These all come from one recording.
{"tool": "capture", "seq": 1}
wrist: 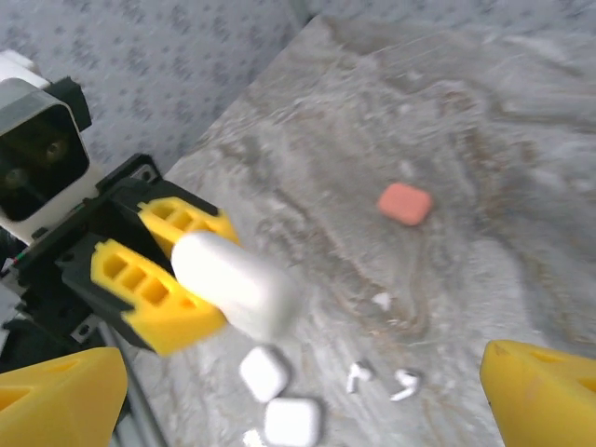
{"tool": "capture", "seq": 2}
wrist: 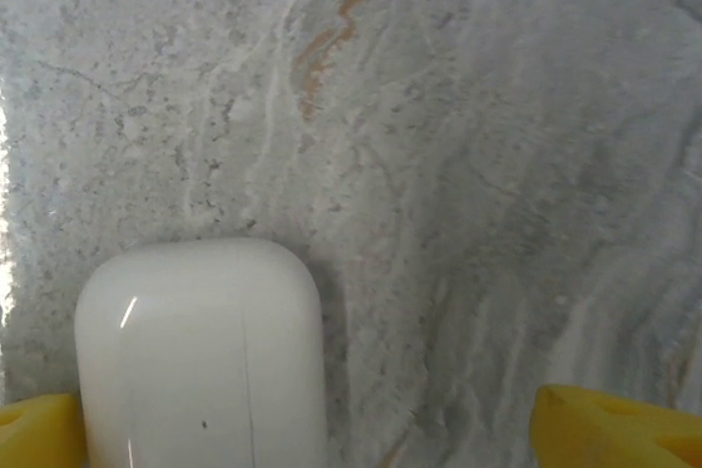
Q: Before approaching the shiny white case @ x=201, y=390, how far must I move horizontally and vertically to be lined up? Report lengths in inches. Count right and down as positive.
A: (-0.7, -0.4)
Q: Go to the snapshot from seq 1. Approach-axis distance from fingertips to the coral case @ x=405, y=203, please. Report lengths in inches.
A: 12.8
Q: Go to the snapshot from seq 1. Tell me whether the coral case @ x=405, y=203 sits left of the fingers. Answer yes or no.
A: No.
